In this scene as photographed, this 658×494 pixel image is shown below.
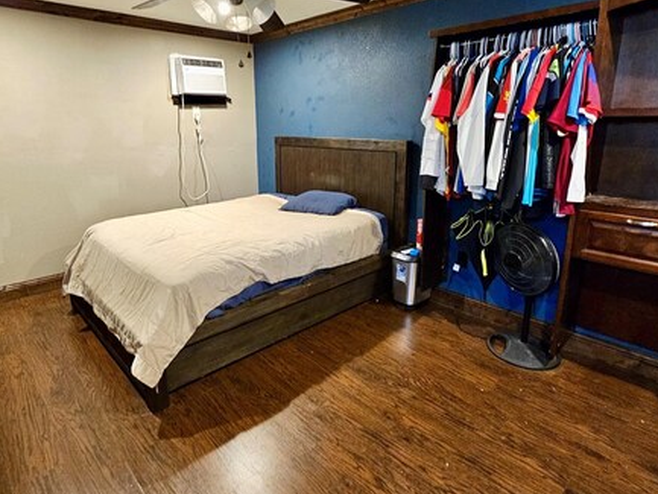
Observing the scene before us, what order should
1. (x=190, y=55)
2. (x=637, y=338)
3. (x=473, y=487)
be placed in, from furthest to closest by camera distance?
(x=190, y=55) → (x=637, y=338) → (x=473, y=487)

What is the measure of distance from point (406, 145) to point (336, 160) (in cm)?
80

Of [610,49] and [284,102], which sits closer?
[610,49]

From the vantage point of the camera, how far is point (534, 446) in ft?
6.44

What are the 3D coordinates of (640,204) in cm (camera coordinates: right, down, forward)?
(164, -24, 216)

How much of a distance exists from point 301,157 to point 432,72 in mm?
1742

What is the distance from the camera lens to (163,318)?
199cm

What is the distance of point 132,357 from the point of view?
2248mm

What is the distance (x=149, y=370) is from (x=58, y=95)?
2711 millimetres

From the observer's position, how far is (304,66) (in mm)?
3952

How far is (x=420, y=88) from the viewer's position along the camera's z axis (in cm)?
311

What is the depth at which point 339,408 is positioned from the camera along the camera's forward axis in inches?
85.7

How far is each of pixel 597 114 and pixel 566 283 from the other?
37.2 inches

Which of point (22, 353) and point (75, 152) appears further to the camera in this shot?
point (75, 152)

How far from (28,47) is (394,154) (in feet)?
10.3

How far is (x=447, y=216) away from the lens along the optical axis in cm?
315

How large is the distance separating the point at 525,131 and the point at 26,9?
3.81 m

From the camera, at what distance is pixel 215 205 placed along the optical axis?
3684 millimetres

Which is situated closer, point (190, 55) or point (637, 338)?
point (637, 338)

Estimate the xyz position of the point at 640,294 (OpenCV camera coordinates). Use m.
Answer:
(1.81, 0.26, 2.45)

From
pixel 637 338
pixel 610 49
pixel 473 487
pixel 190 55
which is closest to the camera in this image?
pixel 473 487

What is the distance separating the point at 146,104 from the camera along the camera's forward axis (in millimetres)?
3730

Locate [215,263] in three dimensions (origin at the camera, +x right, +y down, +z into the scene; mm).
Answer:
(-639, 83, 2204)
